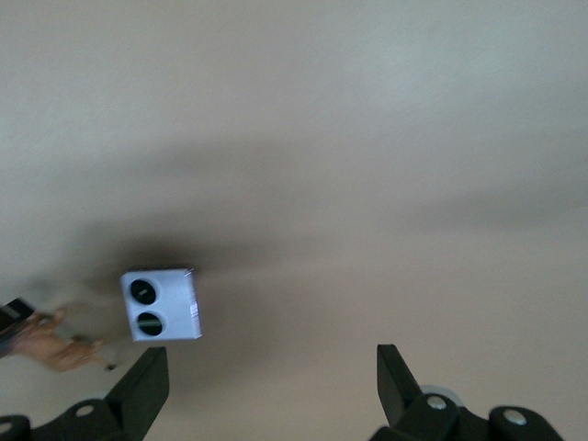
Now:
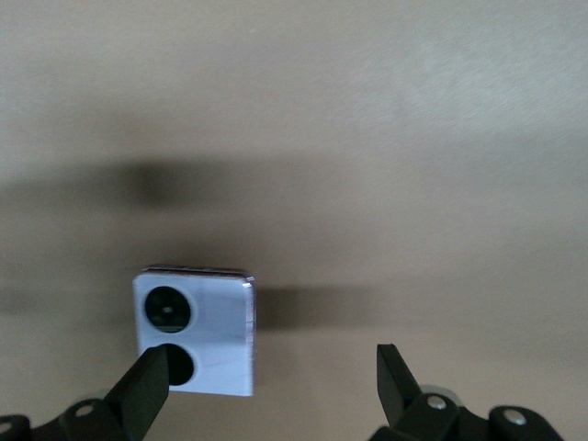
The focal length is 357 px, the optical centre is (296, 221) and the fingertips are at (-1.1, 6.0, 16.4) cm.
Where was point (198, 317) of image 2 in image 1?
[162, 294]
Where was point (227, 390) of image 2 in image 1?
[183, 336]
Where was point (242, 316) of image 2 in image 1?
[187, 293]
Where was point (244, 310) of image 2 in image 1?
[188, 289]
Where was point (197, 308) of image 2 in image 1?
[161, 289]
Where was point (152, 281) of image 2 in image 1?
[133, 276]
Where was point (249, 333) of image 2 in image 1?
[193, 302]
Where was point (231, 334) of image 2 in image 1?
[181, 304]
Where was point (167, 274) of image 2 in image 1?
[141, 271]
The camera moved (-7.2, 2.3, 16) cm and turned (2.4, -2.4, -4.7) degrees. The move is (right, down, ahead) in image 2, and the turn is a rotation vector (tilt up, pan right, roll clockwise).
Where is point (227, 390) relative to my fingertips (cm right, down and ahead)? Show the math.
Match in image 1: (183, 336)
Lens distortion: small
Corrected for the turn = (183, 336) rotated by (-2.4, 2.4, 4.7) degrees = (188, 342)
Disparity in y = 342 - 390 = -48 px
Pixels from centre = 342 - 221 = 121 px
Depth = (focal length · move down - pixels from centre · move ahead) / disparity = (357 · 2.3 - 121 · 16) / (-48) = (821.1 - 1936) / (-48) = -1114.9 / (-48) = 23.2 cm
Right of the camera = (x - centre x) · depth / focal length = (227 - 296) · 23.2 / 357 = -4.5 cm
Down from the camera = (y - centre y) · depth / focal length = (390 - 221) · 23.2 / 357 = 11.0 cm
Offset = (right, down, depth) - fingertips = (-4.5, 11.0, 23.2) - (-1.1, 6.0, 16.4) = (-3.4, 5.0, 6.8) cm
Between the fingers? no
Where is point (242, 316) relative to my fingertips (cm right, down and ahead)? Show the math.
Match in image 1: (187, 293)
Lens distortion: small
Corrected for the turn = (187, 293) rotated by (-2.4, 2.4, 4.7) degrees = (196, 299)
Disparity in x = 196 - 242 = -46 px
Pixels from centre = 196 - 296 = -100 px
Depth = (focal length · move right - pixels from centre · move ahead) / disparity = (357 · (-7.2) - (-100) · 16) / (-46) = (-2570.4 - (-1600)) / (-46) = -970.4 / (-46) = 21.1 cm
Right of the camera = (x - centre x) · depth / focal length = (242 - 296) · 21.1 / 357 = -3.2 cm
Down from the camera = (y - centre y) · depth / focal length = (316 - 221) · 21.1 / 357 = 5.6 cm
Offset = (right, down, depth) - fingertips = (-3.2, 5.6, 21.1) - (-1.1, 6.0, 16.4) = (-2.1, -0.4, 4.7) cm
Between the fingers? no
